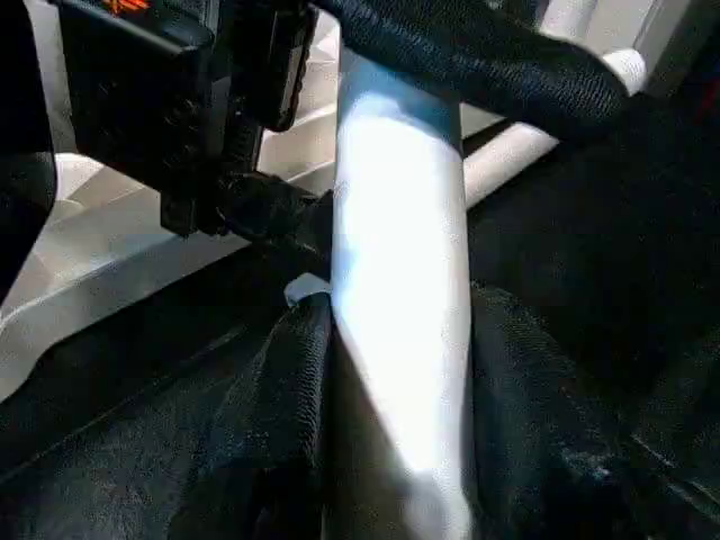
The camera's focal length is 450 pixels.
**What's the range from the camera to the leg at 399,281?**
9.6 cm.

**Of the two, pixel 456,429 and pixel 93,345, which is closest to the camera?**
Pixel 456,429.

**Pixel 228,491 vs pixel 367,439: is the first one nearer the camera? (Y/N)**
Y.

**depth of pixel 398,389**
8.7 cm.

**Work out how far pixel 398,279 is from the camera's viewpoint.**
9.6 cm.

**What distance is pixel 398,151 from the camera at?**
10.6 cm.

